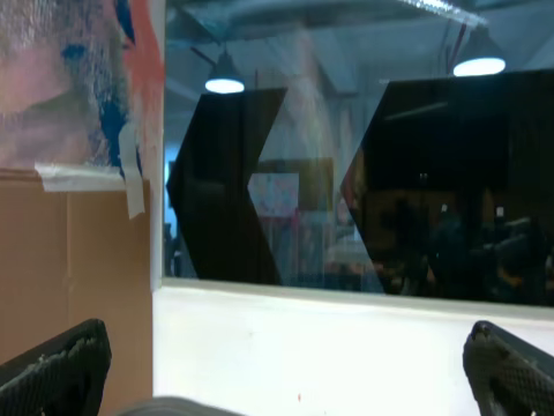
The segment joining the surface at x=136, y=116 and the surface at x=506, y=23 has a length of 73.2 centimeters.
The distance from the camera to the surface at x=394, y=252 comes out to 73.8 centimeters.
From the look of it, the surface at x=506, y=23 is 66.7 centimeters from the camera.
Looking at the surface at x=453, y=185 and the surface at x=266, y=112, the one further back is the surface at x=266, y=112.
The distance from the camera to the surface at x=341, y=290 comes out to 77.1 centimeters.
